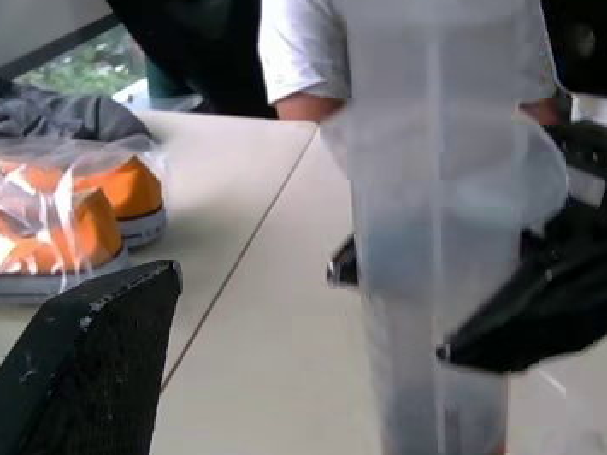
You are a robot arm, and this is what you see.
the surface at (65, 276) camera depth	48.5 cm
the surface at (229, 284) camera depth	52.5 cm
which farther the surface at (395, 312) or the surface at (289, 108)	The surface at (289, 108)
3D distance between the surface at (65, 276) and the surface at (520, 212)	40.6 cm
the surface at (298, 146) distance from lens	74.5 cm
